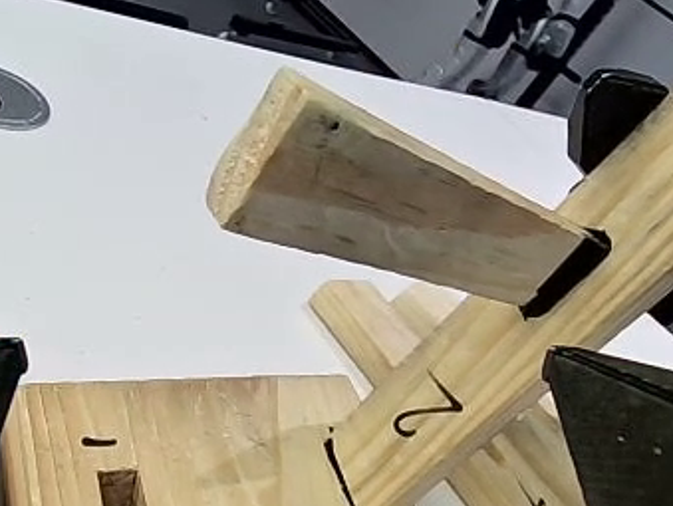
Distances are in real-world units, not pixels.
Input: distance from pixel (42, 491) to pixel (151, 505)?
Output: about 1.2 inches
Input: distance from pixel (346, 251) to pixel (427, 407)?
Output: about 3.7 inches
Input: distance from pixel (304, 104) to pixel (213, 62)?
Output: about 16.6 inches
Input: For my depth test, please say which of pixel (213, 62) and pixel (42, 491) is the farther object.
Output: pixel (213, 62)
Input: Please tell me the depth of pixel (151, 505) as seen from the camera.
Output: about 6.9 inches
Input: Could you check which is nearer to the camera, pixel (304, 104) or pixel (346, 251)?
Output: pixel (304, 104)
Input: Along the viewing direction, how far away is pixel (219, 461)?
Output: about 7.8 inches
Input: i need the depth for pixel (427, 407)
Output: about 8.3 inches
